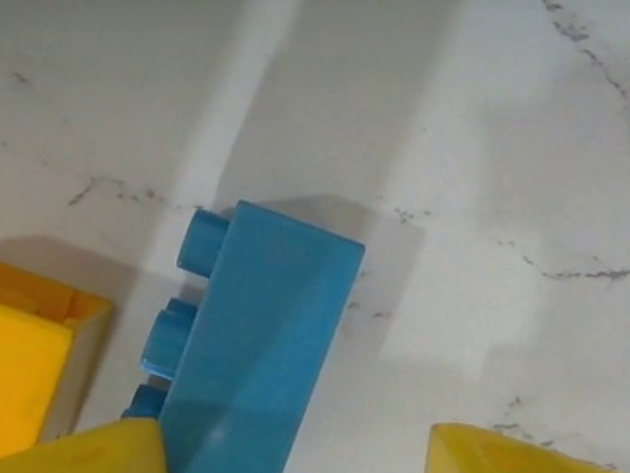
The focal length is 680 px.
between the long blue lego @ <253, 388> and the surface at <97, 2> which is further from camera The surface at <97, 2>.
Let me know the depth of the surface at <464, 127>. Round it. 13 centimeters.
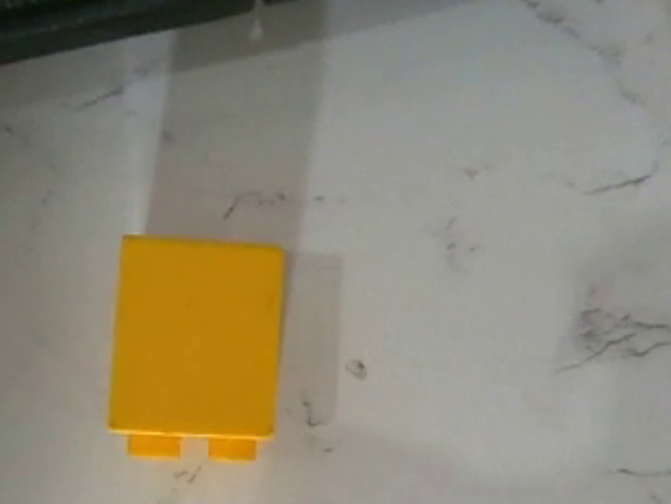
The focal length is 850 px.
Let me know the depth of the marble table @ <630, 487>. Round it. 20 centimeters.
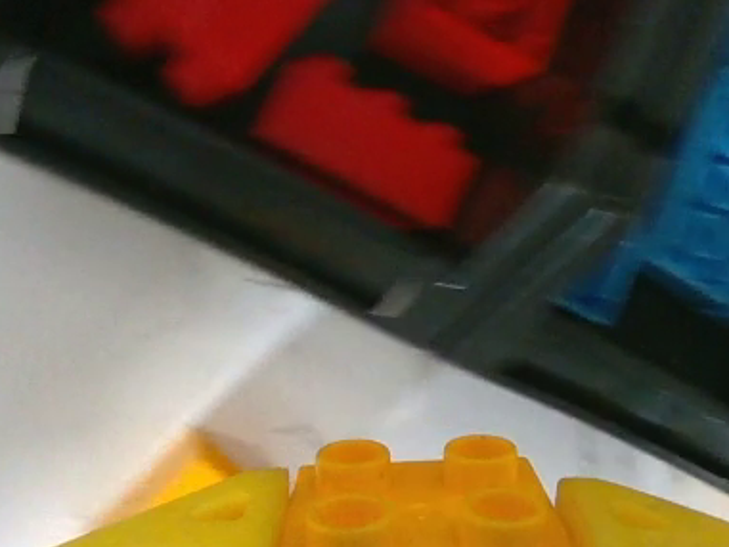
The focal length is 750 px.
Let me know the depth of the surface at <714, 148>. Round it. 21 centimeters.
